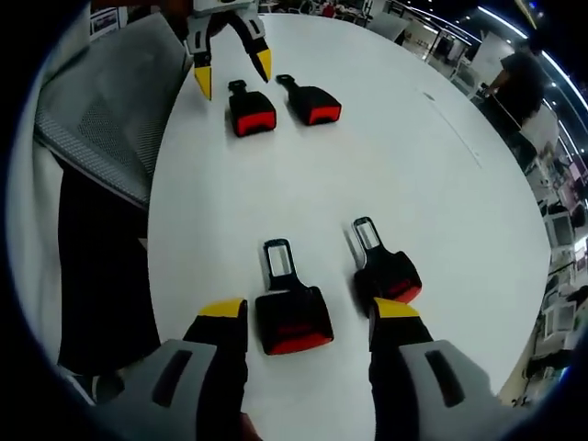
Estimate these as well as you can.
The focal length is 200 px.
- camera range to the spot at (418, 179): 10 inches.
- viewer distance to the spot at (267, 176): 8 inches.
- camera proximity the spot at (373, 98) vs the spot at (273, 198): The spot at (273, 198).
- direct distance the spot at (273, 198)–the spot at (418, 179): 8 inches.
